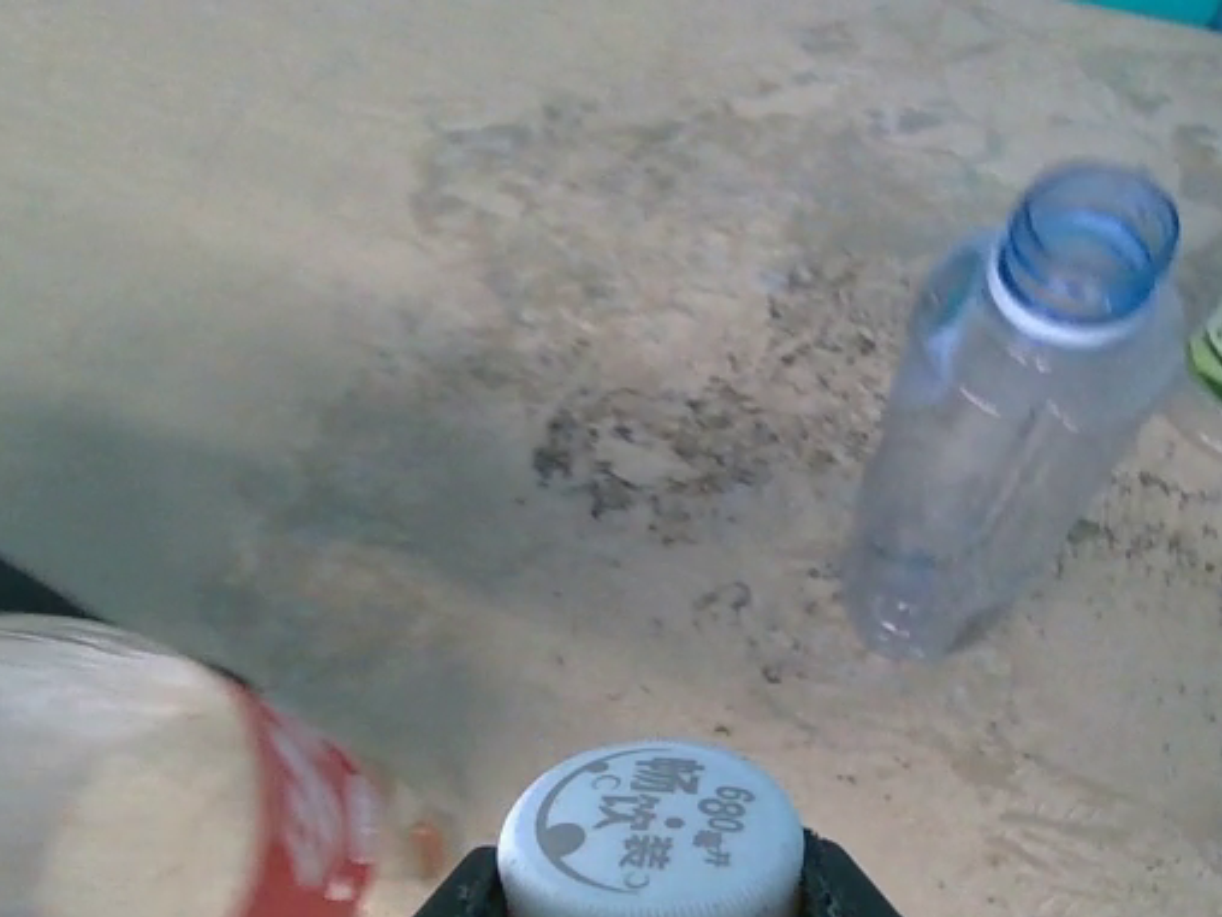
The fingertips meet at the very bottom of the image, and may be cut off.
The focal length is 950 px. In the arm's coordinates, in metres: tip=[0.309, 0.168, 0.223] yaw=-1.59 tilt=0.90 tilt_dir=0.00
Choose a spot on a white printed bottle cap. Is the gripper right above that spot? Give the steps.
White printed bottle cap: pixel (655, 882)
Spot straight below the gripper: (654, 893)
Offset right in the image ≈ 0.000 m
Offset up in the image ≈ 0.000 m
Image right, in the arm's axes = (cos(yaw), sin(yaw)) = (cos(-1.59), sin(-1.59)) = (-0.019, -1.000)
Image up, in the arm's axes = (-sin(yaw), cos(yaw)) = (1.000, -0.019)
Move = offset right · image right + offset up · image up = 0.000 · (-0.019, -1.000) + 0.000 · (1.000, -0.019) = (0.000, 0.000) m
Goal = tip + move = (0.309, 0.168) + (0.000, 0.000) = (0.309, 0.168) m
Length of the move = √(0.000² + 0.000²) = 0.000 m
Lined up (within 0.02 m)? 0.000 < 0.02, so yes
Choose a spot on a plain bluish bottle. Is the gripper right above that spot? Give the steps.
Plain bluish bottle: pixel (1021, 395)
Spot straight below the gripper: (654, 893)
Offset right in the image ≈ 0.072 m
Offset up in the image ≈ 0.099 m
Image right, in the arm's axes = (cos(yaw), sin(yaw)) = (cos(-1.59), sin(-1.59)) = (-0.019, -1.000)
Image up, in the arm's axes = (-sin(yaw), cos(yaw)) = (1.000, -0.019)
Move = offset right · image right + offset up · image up = 0.072 · (-0.019, -1.000) + 0.099 · (1.000, -0.019) = (0.098, -0.074) m
Goal = tip + move = (0.309, 0.168) + (0.098, -0.074) = (0.407, 0.094) m
Length of the move = √(0.098² + (-0.074)²) = 0.123 m
Lined up (within 0.02 m)? 0.123 ≥ 0.02, so no
